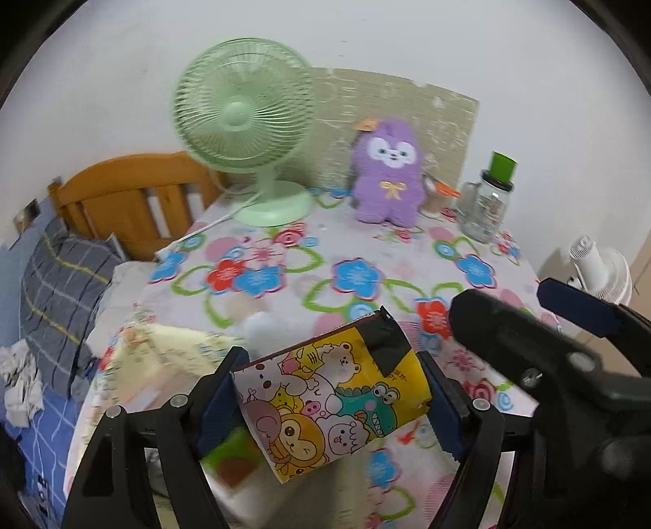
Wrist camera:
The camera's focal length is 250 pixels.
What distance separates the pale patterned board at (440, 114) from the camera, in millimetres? approximately 398 millimetres
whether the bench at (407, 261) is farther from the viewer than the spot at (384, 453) yes
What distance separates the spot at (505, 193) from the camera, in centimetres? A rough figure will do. approximately 36 centimetres
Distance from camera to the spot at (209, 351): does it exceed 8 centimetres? yes
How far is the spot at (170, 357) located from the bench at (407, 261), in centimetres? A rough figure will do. approximately 35 centimetres
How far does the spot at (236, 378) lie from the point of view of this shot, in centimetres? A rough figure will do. approximately 9 centimetres
